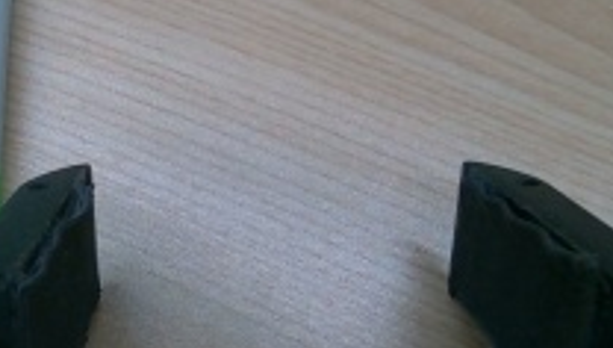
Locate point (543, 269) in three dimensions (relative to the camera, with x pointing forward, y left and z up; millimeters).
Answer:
(75, -26, -10)

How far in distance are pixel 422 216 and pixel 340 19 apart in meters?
0.049

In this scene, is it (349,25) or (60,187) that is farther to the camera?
(349,25)

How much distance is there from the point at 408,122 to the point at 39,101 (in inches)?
2.86

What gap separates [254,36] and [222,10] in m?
0.010

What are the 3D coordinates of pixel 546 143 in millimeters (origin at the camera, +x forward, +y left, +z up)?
(130, -45, 6)

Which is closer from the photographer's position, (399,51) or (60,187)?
(60,187)

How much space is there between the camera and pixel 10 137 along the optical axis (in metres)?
0.116

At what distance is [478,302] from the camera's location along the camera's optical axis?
3.67 inches

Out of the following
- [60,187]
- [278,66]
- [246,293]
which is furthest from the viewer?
[278,66]

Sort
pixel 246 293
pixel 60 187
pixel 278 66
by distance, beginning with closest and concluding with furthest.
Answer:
pixel 60 187 < pixel 246 293 < pixel 278 66

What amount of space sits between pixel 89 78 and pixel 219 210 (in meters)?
0.040

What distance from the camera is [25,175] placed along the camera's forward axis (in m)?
0.113

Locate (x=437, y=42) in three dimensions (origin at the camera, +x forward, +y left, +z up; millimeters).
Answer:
(140, -27, 28)

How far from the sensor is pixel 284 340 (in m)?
0.104

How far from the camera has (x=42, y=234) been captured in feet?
0.222

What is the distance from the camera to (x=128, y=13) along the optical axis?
135 millimetres

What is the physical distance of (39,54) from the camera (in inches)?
5.00

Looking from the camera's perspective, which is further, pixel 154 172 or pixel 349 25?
pixel 349 25

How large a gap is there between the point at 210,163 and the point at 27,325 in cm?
6.2

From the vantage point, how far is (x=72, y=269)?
7.5 centimetres

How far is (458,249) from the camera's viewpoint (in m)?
0.093

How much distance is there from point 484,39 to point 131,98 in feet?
0.248
